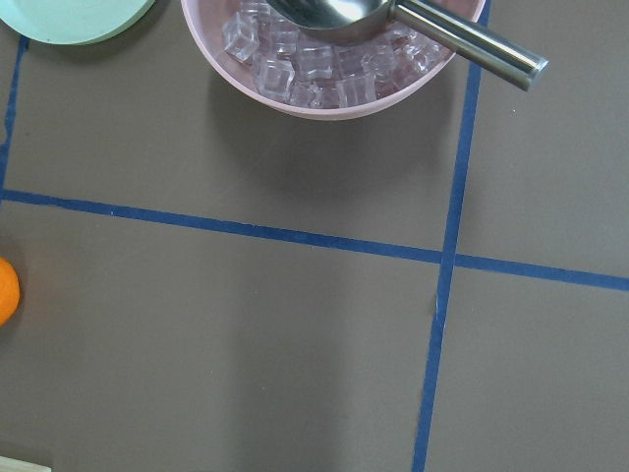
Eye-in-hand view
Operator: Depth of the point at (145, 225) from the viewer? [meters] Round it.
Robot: 0.39 m
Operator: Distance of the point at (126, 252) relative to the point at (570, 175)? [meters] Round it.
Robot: 0.37 m
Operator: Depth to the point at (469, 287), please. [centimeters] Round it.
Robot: 36 cm
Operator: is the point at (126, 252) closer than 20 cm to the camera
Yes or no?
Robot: no
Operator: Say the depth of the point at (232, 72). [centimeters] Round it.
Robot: 33 cm
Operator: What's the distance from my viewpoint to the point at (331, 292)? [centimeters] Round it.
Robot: 37 cm
